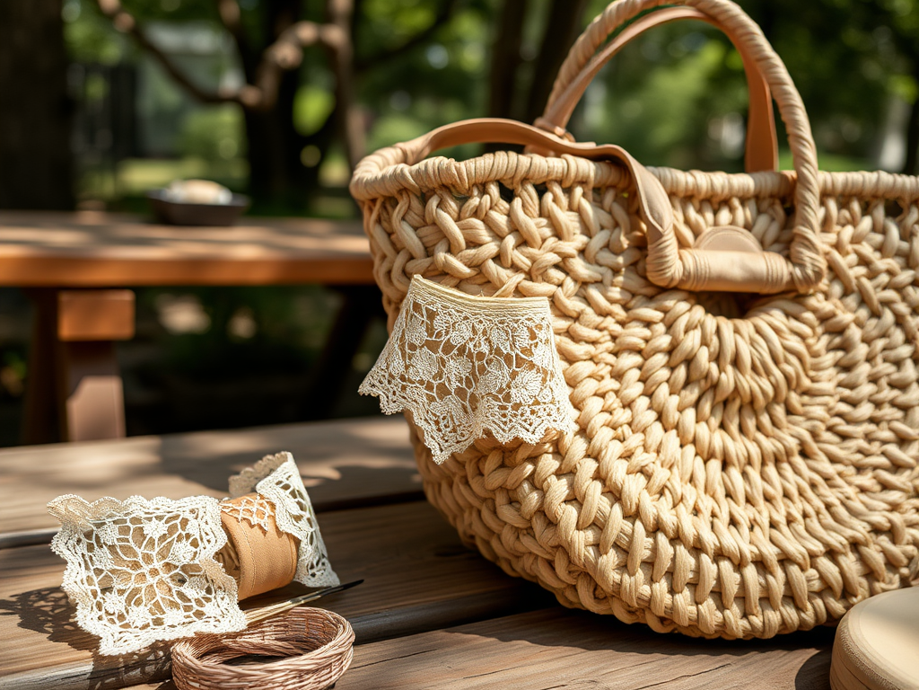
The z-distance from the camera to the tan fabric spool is 30.8 in.
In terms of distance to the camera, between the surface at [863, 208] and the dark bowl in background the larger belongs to the dark bowl in background.
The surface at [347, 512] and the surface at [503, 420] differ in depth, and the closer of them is the surface at [503, 420].
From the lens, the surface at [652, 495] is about 31.4 in away.
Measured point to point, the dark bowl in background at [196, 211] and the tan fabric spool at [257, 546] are 39.4 in apart.
